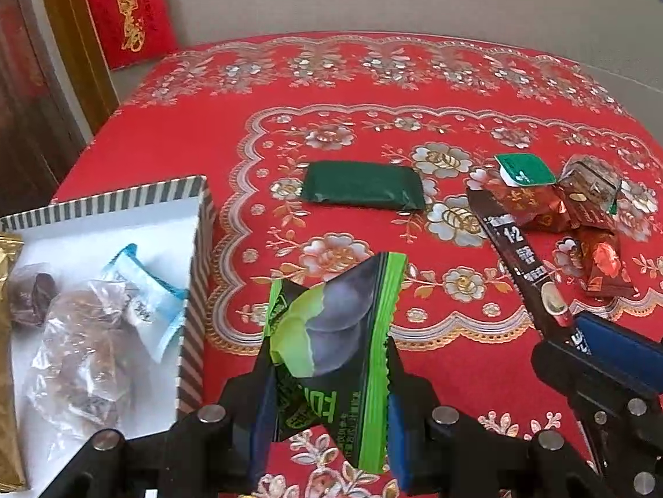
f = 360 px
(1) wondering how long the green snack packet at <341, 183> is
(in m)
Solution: Probably 0.095 m.
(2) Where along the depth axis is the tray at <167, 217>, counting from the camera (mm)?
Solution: That's 257 mm.
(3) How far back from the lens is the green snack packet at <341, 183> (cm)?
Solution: Approximately 27.5 cm.
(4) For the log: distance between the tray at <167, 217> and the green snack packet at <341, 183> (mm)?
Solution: Straight line: 139 mm.
